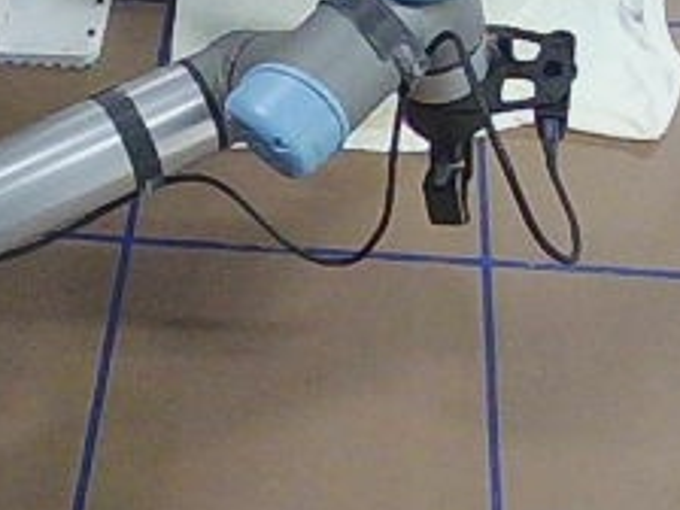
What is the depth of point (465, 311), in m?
1.198
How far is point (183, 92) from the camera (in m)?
0.808
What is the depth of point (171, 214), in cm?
127.2
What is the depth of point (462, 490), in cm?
107.9
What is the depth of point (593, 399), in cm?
113.8
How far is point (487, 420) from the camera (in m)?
1.121
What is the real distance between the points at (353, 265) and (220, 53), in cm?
45.0
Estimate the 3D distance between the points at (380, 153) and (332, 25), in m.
0.614
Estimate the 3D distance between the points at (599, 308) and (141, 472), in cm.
51.3
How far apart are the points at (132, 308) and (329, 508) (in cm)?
30.7
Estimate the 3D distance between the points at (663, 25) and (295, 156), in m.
0.912
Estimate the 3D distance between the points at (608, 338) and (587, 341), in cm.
2.3
